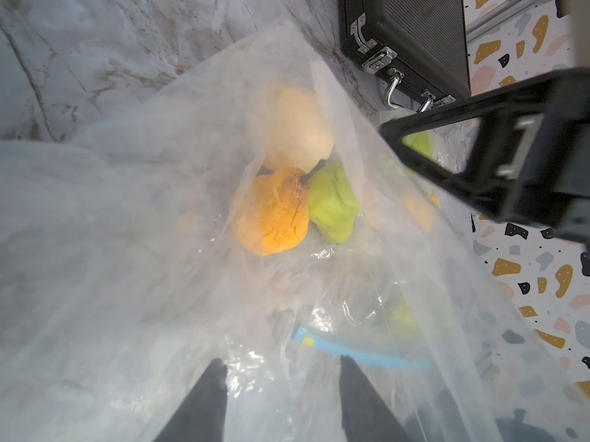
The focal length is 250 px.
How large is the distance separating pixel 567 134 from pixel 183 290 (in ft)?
0.795

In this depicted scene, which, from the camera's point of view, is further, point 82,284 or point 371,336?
point 371,336

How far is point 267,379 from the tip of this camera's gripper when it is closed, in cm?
17.0

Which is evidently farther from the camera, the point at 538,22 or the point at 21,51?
the point at 538,22

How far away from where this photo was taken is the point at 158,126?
0.196 m

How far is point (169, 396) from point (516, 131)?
0.881ft

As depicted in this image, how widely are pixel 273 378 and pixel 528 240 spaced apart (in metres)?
0.642

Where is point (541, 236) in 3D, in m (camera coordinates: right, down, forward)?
(0.531, 0.032, 0.561)

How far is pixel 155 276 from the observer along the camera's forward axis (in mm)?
185

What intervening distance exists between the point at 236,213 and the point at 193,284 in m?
0.069

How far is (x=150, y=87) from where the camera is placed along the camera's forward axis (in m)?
0.195

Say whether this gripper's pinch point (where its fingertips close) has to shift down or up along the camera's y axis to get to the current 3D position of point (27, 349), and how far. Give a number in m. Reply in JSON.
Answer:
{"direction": "down", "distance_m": 0.018}

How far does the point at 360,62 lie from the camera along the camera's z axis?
359 millimetres

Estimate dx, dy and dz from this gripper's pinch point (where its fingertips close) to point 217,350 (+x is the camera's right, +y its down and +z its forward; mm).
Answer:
(-63, 51, 115)

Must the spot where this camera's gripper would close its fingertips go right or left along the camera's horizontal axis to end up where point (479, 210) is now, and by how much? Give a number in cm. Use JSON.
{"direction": "right", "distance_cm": 10.4}

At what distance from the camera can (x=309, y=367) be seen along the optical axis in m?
0.270

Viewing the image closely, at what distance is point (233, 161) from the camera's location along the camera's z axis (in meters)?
0.234

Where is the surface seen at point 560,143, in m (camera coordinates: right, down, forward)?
(0.120, -0.033, 0.119)

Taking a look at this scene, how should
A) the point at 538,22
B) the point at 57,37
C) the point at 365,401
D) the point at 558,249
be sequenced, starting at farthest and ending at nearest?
the point at 538,22
the point at 558,249
the point at 57,37
the point at 365,401

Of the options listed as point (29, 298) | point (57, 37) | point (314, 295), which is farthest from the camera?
point (314, 295)

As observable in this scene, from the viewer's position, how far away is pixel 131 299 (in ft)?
0.568

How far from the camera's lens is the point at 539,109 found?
117 millimetres

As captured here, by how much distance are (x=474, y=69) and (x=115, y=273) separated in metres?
0.856

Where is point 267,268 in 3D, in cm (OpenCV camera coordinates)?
(-2.8, 4.5, 24.8)

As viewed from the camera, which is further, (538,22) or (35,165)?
(538,22)

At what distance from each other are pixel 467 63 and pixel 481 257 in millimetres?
416

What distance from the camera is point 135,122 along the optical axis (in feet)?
0.611
